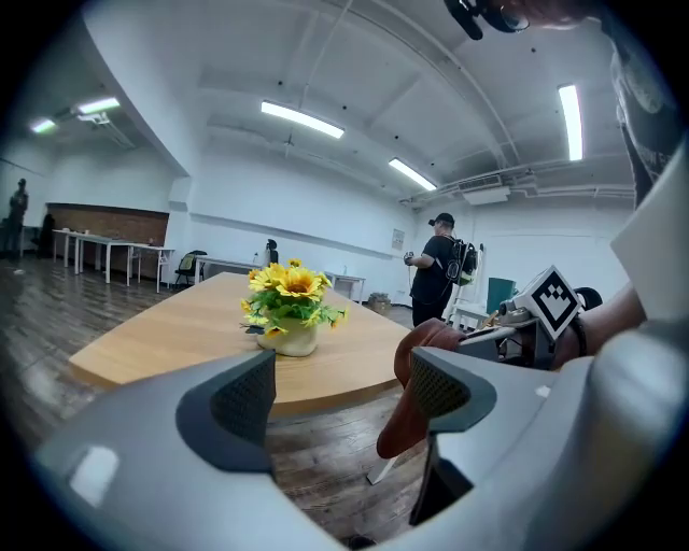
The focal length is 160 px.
**please estimate depth for point (278, 268)**
0.28 meters

**please estimate depth for point (326, 150)**
2.86 meters

**please estimate depth for point (366, 255)**
4.08 meters

**please estimate depth for point (220, 268)**
2.75 meters

**please estimate depth for point (325, 123)**
1.73 meters

**please estimate depth for point (460, 184)**
2.69 meters

